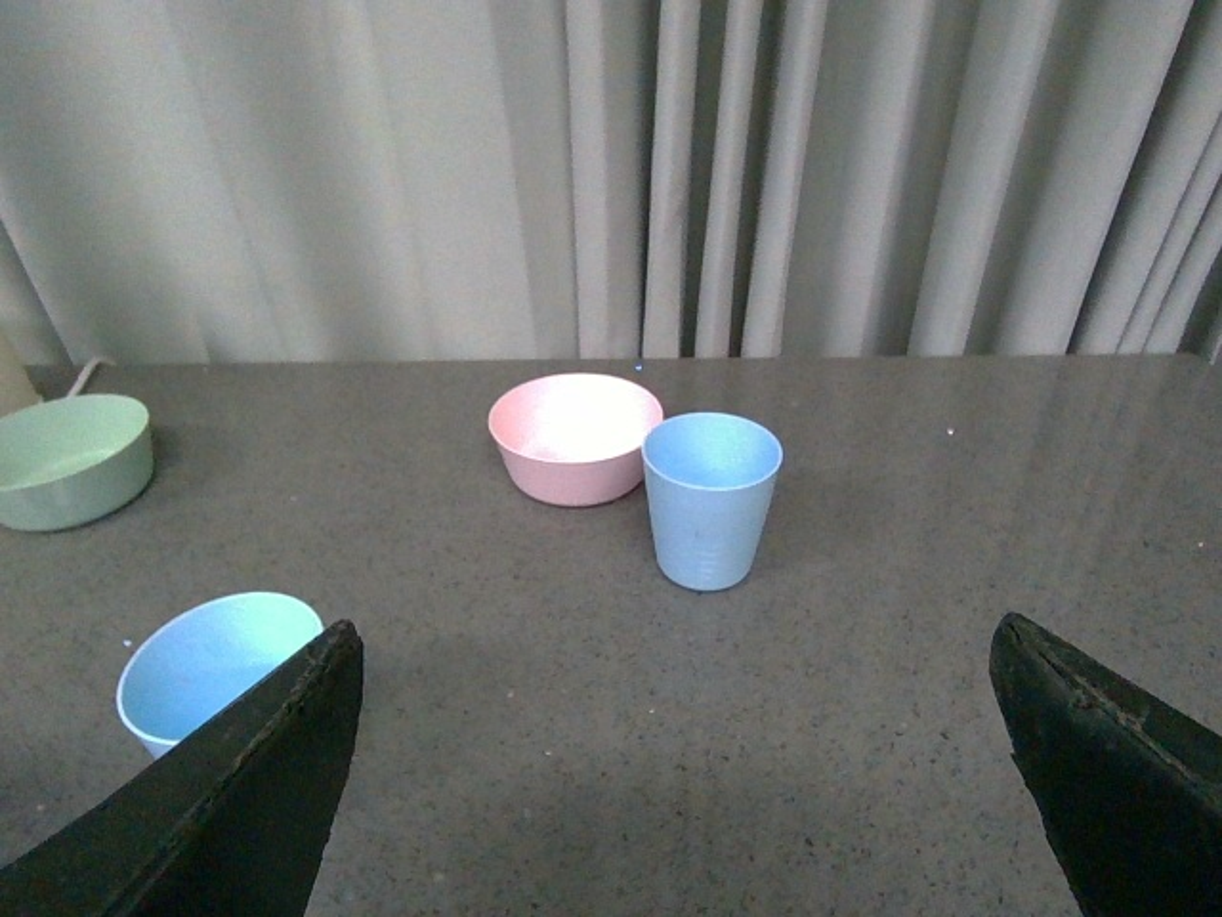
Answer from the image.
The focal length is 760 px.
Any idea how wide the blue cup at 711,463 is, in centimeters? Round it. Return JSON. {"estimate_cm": 7}
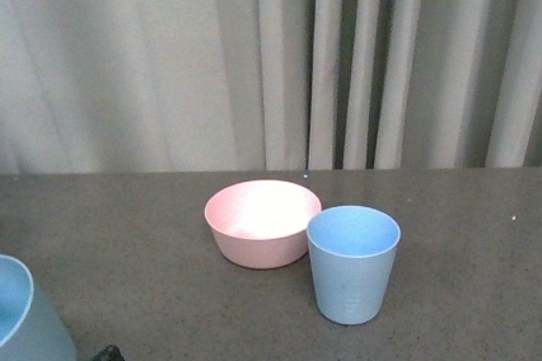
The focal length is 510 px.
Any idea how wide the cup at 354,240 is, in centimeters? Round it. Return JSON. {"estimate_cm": 7}
